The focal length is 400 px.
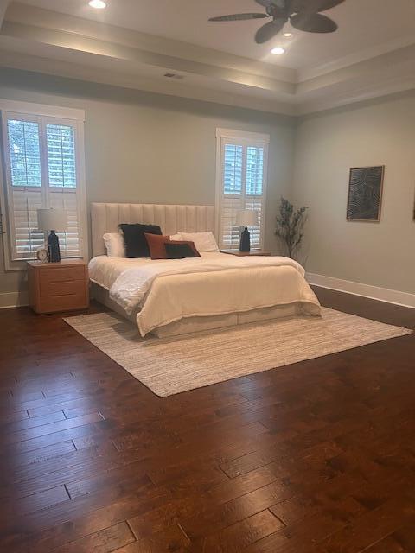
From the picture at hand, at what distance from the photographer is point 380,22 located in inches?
163

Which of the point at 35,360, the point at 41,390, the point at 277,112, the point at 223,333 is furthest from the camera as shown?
the point at 277,112

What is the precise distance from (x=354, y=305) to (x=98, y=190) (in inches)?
152

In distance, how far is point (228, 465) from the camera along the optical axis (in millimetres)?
2057

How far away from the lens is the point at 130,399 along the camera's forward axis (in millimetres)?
2730

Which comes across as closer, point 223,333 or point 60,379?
point 60,379

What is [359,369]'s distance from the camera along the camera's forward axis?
331cm

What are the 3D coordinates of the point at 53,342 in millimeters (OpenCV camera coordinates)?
(-1488, 638, 3840)

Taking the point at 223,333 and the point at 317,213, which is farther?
the point at 317,213

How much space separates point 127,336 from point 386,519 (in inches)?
111

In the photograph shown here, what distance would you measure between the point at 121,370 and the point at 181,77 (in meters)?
3.91

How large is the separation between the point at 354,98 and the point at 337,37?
1.50 m

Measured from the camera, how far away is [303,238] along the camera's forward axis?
23.5ft

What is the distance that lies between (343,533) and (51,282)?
13.2ft

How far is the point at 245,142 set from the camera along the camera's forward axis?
654 centimetres

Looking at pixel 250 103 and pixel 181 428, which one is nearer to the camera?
pixel 181 428

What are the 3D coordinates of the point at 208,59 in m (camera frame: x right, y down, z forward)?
(0.02, -2.77, 5.07)

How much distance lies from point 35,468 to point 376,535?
5.26 ft

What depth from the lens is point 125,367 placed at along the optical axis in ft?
10.7

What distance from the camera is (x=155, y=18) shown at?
4207 mm

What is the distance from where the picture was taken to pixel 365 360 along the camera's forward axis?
3.49 meters

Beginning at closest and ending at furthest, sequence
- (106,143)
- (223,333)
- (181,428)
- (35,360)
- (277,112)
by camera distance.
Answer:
(181,428) → (35,360) → (223,333) → (106,143) → (277,112)

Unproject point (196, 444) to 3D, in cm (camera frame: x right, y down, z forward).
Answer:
(-6, 94, 223)
